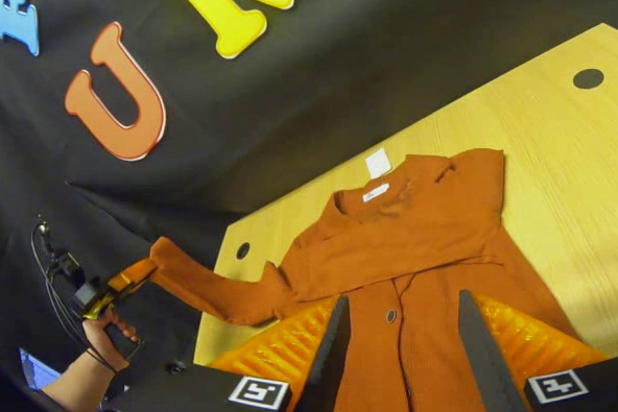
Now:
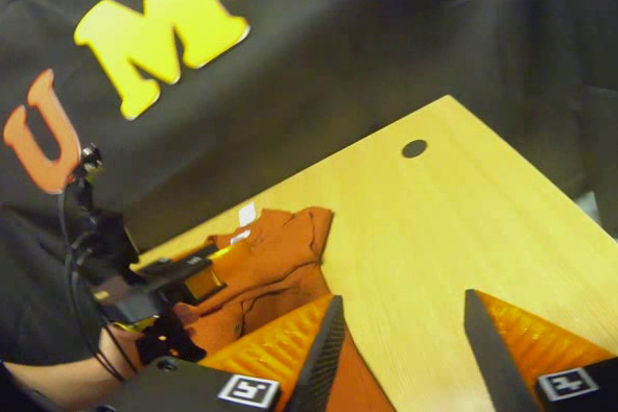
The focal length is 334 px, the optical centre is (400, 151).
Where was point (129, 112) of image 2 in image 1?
[228, 50]
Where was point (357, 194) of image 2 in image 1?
[530, 132]
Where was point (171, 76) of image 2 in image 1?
[283, 1]
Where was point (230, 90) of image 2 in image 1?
[358, 15]
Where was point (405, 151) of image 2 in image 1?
[577, 82]
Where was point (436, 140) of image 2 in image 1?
[612, 69]
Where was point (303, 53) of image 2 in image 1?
out of view
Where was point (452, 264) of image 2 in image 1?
out of view
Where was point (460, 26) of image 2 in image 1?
out of view
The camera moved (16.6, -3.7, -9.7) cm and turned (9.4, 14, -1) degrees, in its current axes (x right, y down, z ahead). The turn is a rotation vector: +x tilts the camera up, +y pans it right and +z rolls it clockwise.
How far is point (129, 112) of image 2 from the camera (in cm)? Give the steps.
Same point in image 1: (228, 50)
Lens distortion: too large to triangulate
Depth: about 56.3 cm
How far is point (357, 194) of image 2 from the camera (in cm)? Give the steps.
Same point in image 1: (530, 132)
Lens distortion: too large to triangulate
Depth: about 63.0 cm
